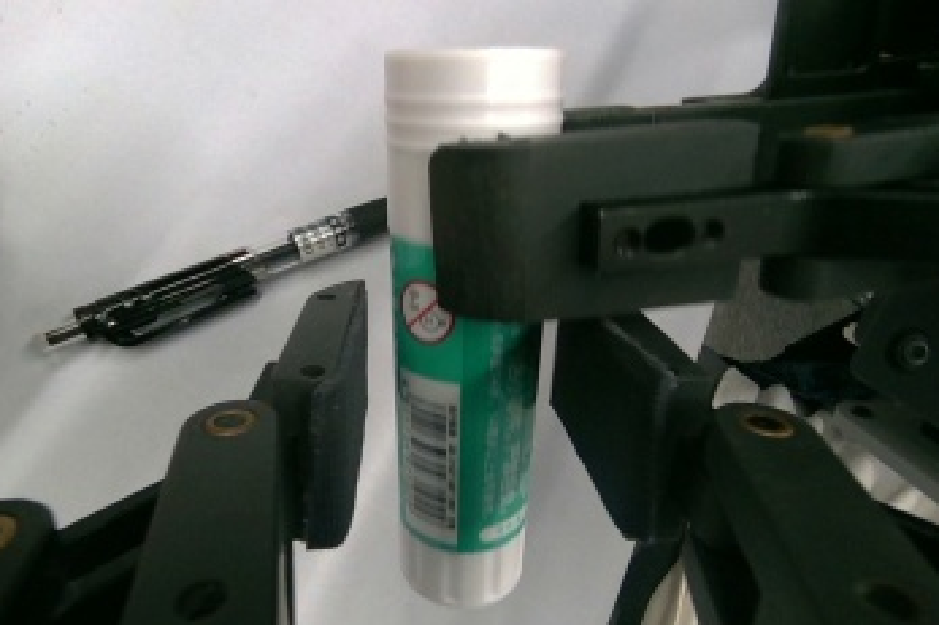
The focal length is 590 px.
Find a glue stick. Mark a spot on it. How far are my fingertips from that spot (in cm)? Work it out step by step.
Where the fingertips would meet: pixel (471, 363), depth ~ 11.4 cm
Glue stick: pixel (464, 447), depth ~ 9.9 cm
Ahead = object depth - fingertip depth = 9.9 - 11.4 = -1.5 cm
Right of the fingertips ~ -0.3 cm
Down from the fingertips ~ 1.3 cm
Distance = sqrt(ahead**2 + right**2 + down**2) = sqrt((-1.5)**2 + (-0.3)**2 + 1.3**2) = 2.0 cm
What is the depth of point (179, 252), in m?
0.182
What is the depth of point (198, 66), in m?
0.201
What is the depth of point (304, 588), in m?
0.170
